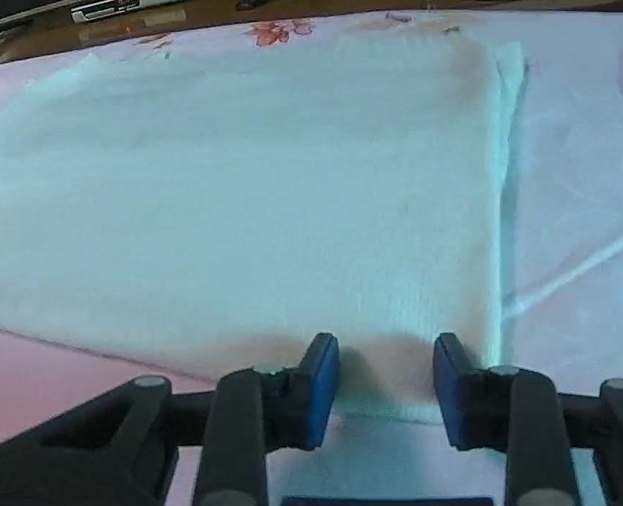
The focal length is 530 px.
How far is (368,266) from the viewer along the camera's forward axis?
0.695ft

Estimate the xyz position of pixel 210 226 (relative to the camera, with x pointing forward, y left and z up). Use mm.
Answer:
(249, 46, 12)

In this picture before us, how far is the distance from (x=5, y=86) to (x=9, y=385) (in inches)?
17.68

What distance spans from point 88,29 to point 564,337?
3.716 feet

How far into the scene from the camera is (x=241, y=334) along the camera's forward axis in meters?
0.195

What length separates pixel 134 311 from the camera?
0.214 meters

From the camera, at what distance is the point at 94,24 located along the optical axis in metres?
1.031

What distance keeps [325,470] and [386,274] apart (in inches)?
3.25

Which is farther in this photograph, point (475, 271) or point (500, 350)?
point (475, 271)

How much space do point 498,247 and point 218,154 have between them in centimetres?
16.4

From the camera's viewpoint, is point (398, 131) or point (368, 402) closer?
point (368, 402)

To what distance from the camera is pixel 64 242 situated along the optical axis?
0.850 ft

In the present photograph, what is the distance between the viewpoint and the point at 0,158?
1.163ft

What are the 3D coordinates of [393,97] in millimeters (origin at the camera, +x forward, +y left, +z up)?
(320, -49, 94)

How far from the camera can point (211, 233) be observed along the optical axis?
24.5 centimetres

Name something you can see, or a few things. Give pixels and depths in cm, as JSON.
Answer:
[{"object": "cloth", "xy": [229, 194], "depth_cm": 26.6}]

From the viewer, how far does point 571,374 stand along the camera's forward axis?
16.0 cm

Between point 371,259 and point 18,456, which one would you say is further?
point 371,259
